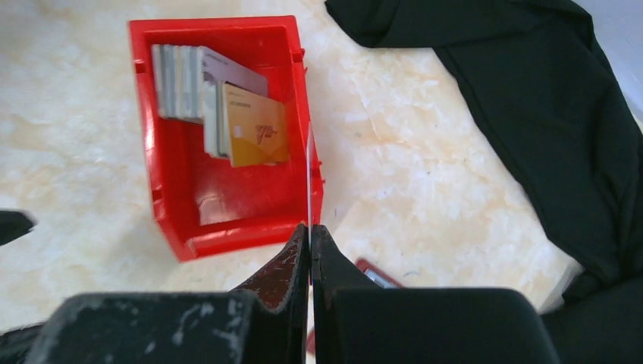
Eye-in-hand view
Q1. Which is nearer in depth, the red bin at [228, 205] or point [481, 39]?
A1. Going with the red bin at [228, 205].

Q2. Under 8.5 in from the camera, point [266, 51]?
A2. nope

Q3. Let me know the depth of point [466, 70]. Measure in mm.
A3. Looks like 359 mm.

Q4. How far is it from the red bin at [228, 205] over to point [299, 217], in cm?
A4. Best guess: 7 cm.

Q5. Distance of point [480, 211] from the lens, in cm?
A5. I'd say 36 cm.

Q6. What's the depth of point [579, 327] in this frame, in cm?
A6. The camera is 35 cm from point [579, 327].

